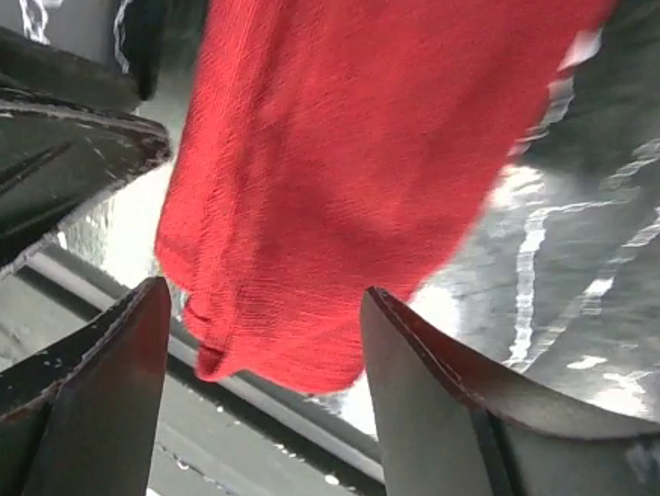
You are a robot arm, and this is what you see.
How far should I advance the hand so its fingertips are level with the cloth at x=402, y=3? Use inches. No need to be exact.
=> 2 in
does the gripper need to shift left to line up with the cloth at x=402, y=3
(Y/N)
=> N
